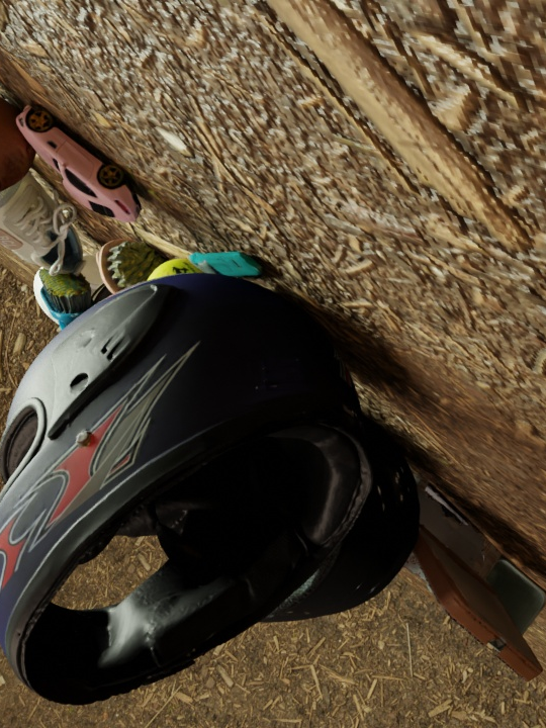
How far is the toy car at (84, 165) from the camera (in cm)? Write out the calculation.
Endpoints: (16, 120), (138, 216)
True size ≈ 12.2 cm
Size in pixels = √((138 − 16)² + (216 − 120)²) = 155 px
Focal length ≈ 930 px
Depth = focal length × true size ÷ size in pixels = 930 × 12.2 ÷ 155 = 73.2 cm
